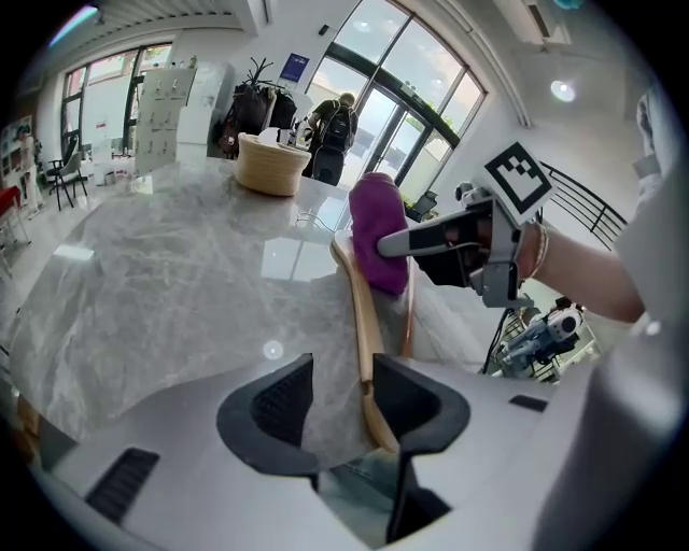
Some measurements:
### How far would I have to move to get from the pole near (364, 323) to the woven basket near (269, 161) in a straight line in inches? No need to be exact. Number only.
11

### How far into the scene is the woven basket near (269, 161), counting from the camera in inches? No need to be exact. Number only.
9

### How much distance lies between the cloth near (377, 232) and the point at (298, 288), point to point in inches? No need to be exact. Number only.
4

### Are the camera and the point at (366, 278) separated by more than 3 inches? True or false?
true

